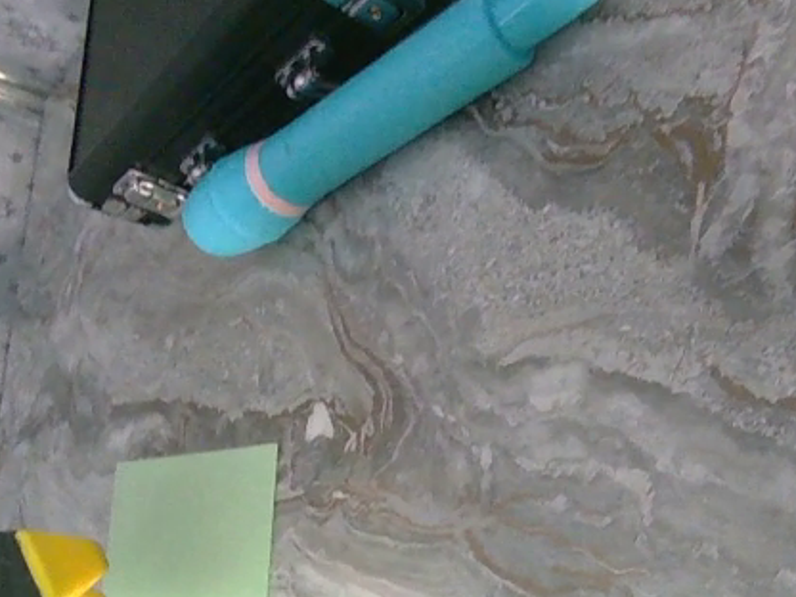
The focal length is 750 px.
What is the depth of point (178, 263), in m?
0.475
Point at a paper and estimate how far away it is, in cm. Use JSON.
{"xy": [190, 544], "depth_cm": 40.3}
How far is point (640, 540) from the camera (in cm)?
21.7
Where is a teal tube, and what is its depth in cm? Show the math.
Pixel: (475, 46)
Edges: (369, 65), (416, 135)
Apparent span = √((416 − 369)² + (135 − 65)²) = 84 px
Real span ≈ 3.2 cm
Distance = focal length × real span ÷ apparent span = 750 × 3.2 ÷ 84 = 28.6 cm
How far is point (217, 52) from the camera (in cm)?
32.6
